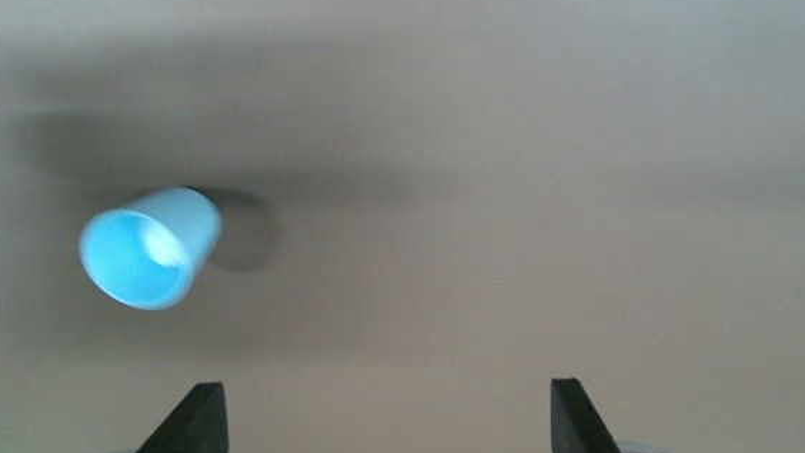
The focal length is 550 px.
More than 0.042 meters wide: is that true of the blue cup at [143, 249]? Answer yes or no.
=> yes
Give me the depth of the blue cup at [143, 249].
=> roughly 0.439 meters
